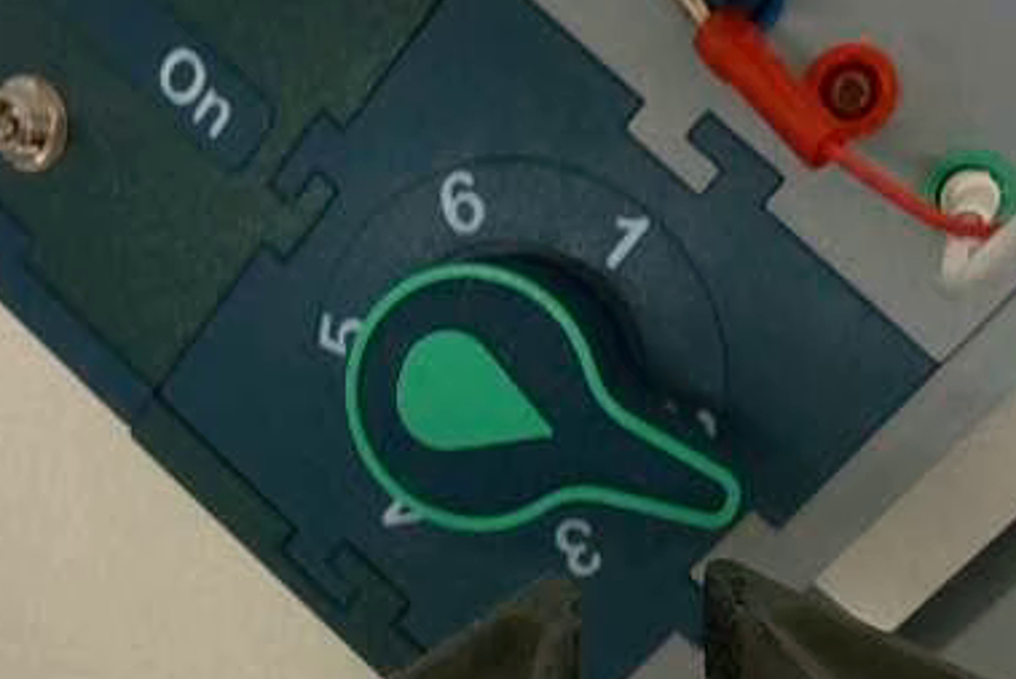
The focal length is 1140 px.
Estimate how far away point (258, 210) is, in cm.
20.9
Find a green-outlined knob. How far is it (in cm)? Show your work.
Pixel: (499, 433)
Edge pixels: (542, 276), (544, 512)
Span in pixels = √((544 − 542)² + (512 − 276)²) = 236 px
Physical span ≈ 3.9 cm
Distance = focal length × physical span ÷ span in pixels = 1140 × 3.9 ÷ 236 = 18.8 cm
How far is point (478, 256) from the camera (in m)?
0.20
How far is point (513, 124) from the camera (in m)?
0.19
